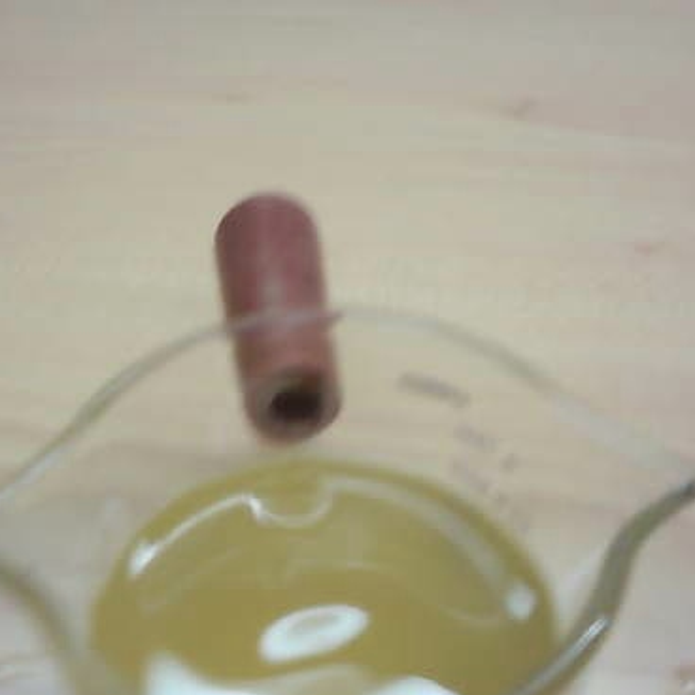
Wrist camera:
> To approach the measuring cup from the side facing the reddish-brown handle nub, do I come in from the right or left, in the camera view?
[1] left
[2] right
[1]
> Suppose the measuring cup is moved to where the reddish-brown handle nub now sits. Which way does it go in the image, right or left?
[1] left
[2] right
[1]
